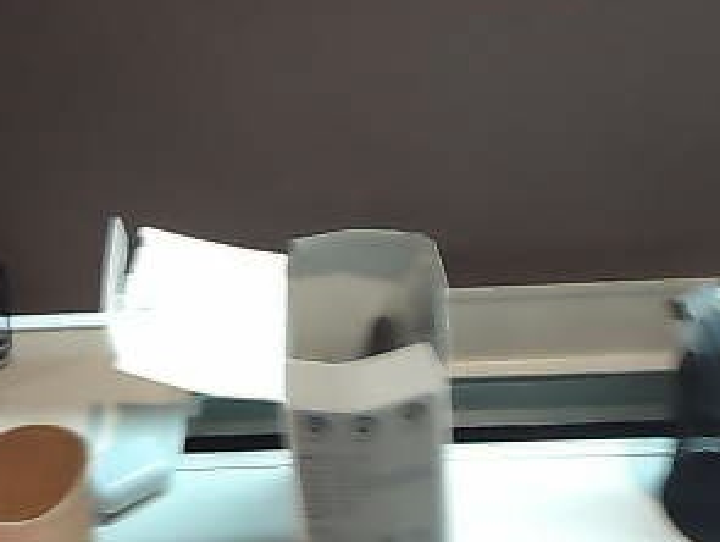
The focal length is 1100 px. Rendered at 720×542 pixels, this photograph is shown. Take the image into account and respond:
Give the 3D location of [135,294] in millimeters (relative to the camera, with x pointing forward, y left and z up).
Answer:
(551, 113, -12)

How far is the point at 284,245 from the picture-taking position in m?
0.782

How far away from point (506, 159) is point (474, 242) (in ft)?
0.226

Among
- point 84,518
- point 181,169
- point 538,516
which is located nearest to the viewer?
point 84,518

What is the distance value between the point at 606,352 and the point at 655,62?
21.1 centimetres

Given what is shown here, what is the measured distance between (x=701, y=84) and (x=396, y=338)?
26.5 cm

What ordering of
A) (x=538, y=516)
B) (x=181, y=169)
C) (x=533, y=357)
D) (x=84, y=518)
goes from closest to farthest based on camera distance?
(x=84, y=518), (x=538, y=516), (x=181, y=169), (x=533, y=357)

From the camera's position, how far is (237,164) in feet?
2.434

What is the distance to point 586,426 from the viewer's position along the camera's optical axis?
737 mm

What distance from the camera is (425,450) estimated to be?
1.769 ft

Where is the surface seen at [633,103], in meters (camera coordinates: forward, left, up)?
(0.723, -0.175, 0.107)

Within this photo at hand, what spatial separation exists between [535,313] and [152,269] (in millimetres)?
321

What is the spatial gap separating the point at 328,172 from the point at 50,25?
20.3 cm

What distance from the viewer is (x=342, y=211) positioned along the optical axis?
0.765 meters

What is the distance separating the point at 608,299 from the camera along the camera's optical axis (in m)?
0.787

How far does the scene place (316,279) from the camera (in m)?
0.607

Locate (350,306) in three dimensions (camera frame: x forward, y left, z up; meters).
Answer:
(0.619, 0.006, -0.020)

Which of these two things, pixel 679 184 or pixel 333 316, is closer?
pixel 333 316

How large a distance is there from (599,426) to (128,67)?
384 mm

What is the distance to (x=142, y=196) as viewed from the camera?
2.476 ft

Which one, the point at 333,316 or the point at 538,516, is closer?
the point at 333,316

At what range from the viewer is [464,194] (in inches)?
29.90

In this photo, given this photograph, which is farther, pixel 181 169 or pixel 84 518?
pixel 181 169
